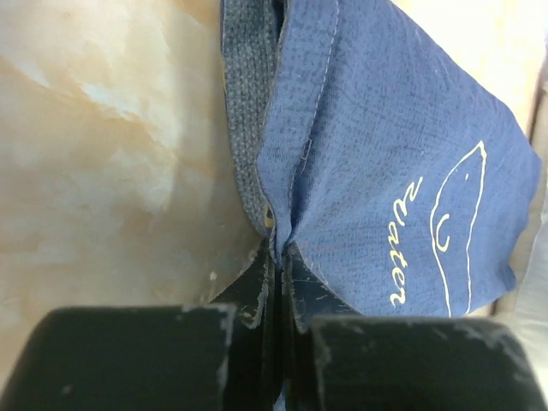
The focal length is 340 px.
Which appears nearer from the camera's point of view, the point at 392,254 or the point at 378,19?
the point at 378,19

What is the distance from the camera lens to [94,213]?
0.340 ft

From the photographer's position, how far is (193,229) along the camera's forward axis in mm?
130

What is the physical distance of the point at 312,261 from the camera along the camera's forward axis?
16.4cm

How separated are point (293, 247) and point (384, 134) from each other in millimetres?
88

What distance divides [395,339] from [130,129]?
10.2 centimetres

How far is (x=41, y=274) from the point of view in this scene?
0.316ft

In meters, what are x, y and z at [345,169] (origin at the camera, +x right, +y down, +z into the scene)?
(0.032, -0.018, 0.162)

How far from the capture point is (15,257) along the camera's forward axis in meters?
0.091

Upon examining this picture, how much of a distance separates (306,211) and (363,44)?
0.258ft

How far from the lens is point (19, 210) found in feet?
0.296

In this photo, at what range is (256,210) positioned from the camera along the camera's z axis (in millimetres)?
138

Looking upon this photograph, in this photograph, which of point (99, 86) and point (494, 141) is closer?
point (99, 86)

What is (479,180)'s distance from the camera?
315 millimetres

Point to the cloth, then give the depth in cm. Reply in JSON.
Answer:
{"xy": [384, 154], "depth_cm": 18.5}

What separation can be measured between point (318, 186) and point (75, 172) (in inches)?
3.57

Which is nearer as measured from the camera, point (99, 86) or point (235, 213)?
point (99, 86)

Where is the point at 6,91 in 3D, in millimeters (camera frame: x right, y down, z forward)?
(-70, -29, 85)
